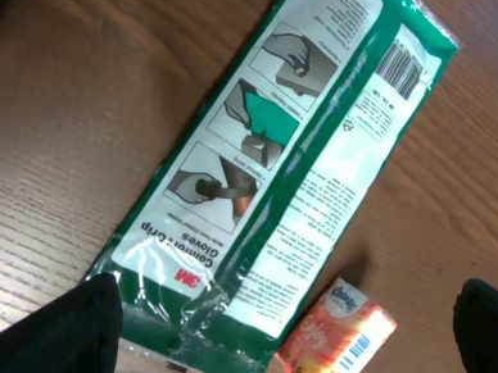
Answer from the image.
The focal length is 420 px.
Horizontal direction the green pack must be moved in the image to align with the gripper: right.
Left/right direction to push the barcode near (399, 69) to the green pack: left.
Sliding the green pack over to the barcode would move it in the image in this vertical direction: up.
